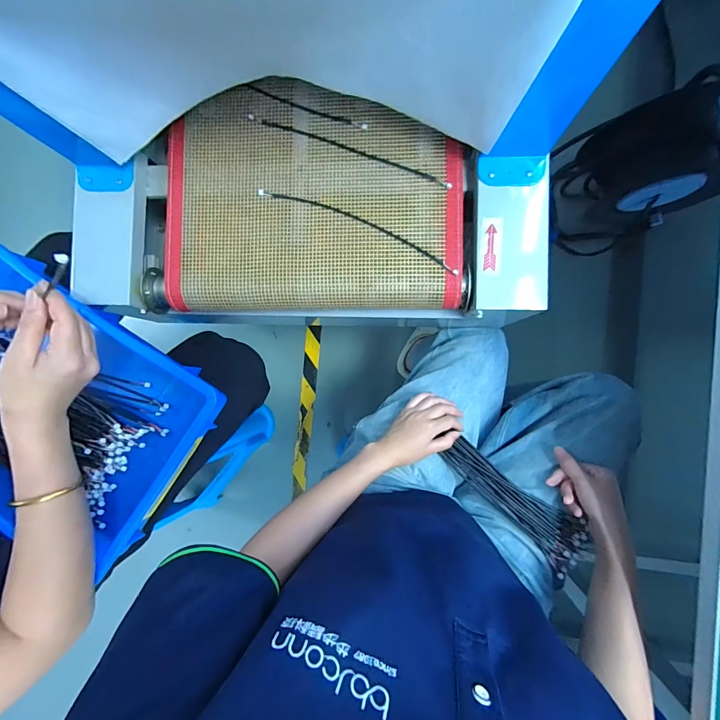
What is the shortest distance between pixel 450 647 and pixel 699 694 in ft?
0.835

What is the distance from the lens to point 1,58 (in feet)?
1.038

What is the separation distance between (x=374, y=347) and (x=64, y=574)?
77.4 cm

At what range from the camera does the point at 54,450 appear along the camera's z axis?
358 millimetres

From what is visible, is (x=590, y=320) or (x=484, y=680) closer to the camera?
(x=484, y=680)

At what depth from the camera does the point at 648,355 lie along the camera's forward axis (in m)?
0.921

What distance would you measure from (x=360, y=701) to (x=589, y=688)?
0.619 ft

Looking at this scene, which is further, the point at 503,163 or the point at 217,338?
the point at 217,338

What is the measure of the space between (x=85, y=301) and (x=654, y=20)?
4.729ft

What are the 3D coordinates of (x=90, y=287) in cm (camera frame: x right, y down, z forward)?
(-35.8, -9.7, 47.2)

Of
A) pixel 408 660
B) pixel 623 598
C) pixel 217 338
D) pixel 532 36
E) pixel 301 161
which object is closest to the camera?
pixel 408 660

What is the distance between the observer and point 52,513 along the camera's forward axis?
359 mm

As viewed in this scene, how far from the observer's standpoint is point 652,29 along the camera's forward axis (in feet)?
3.006

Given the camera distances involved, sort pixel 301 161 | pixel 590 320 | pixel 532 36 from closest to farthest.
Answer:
pixel 532 36, pixel 301 161, pixel 590 320

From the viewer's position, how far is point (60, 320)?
1.089ft

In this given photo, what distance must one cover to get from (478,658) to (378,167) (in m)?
0.511

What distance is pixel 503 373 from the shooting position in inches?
22.76

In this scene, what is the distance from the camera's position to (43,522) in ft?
1.160

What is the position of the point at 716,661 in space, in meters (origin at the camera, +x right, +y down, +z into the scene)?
(0.296, 0.250, 0.295)

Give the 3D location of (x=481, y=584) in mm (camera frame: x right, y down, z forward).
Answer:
(110, 202, 321)

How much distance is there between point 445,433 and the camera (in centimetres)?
50.1

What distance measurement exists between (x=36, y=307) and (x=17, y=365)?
2.21 inches

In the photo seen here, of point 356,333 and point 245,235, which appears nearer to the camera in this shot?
point 245,235
